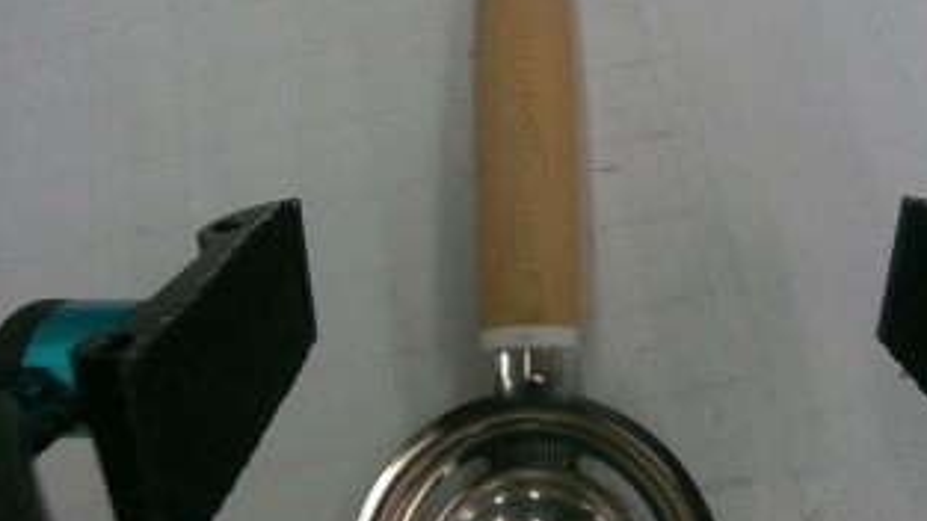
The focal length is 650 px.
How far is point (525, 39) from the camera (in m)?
0.143
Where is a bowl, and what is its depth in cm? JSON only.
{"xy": [537, 498], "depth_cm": 12.8}
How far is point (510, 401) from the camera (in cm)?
13.0
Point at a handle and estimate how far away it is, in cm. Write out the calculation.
Pixel: (528, 143)
Opposite edges: (475, 93), (576, 93)
Size in pixels = 576 - 475 = 101 px
Real size ≈ 2.2 cm
Depth = focal length * real size / size in pixels = 650 * 2.2 / 101 = 14.2 cm
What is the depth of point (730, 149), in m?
0.151
